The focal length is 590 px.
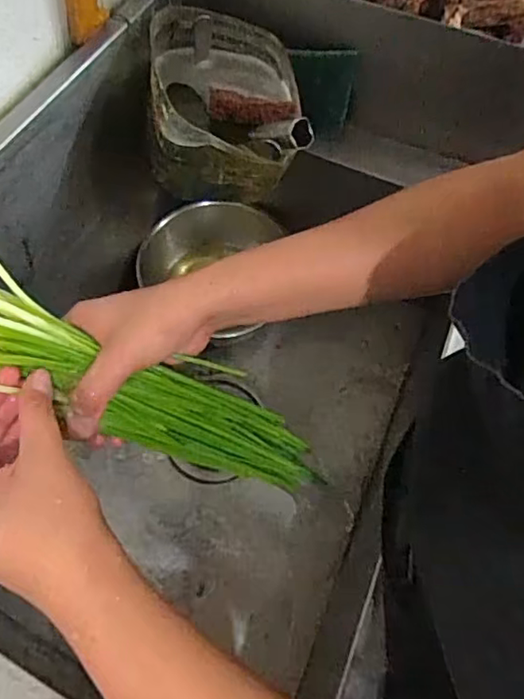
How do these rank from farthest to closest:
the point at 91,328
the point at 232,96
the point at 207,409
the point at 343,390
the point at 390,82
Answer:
the point at 343,390
the point at 390,82
the point at 232,96
the point at 207,409
the point at 91,328

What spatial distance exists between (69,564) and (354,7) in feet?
1.614

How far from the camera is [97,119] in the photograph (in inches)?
21.99

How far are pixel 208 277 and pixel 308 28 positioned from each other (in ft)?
0.989

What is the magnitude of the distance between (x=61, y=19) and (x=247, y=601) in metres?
0.551

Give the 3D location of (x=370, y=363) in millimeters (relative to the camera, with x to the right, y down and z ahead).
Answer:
(125, 8, 717)

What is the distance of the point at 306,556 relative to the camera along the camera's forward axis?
2.090ft

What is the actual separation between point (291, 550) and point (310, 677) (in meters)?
0.101

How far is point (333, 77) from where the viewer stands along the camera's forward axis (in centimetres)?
55.3

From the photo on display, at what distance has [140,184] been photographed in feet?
2.132

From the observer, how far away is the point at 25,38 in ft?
1.349

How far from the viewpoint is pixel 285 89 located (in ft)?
1.696

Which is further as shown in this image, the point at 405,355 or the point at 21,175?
the point at 405,355

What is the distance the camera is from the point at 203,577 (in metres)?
0.624

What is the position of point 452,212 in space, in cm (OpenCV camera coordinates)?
(11.4, -8.6, 35.5)

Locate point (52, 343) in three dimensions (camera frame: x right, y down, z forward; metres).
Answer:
(-0.128, -0.007, 0.356)

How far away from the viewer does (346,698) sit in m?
0.416

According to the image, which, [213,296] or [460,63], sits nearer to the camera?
[213,296]

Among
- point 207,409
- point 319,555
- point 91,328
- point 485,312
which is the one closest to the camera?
point 485,312

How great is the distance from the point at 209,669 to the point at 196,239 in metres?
0.521

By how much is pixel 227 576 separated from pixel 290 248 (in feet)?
1.223

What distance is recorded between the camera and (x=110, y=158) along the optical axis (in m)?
0.607

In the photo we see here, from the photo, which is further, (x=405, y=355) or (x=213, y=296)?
(x=405, y=355)
